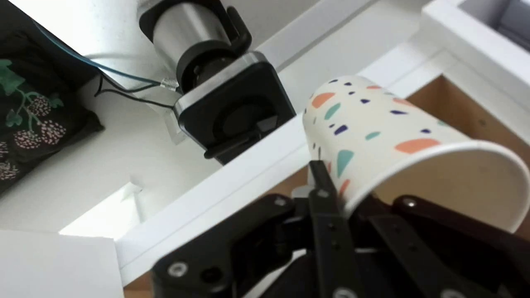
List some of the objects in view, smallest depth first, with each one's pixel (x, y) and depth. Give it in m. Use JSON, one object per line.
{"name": "white drawer", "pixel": [418, 70], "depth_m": 0.271}
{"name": "black silver coffee grinder", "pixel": [232, 97], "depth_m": 0.466}
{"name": "black floral fabric bag", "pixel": [40, 116], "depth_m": 0.894}

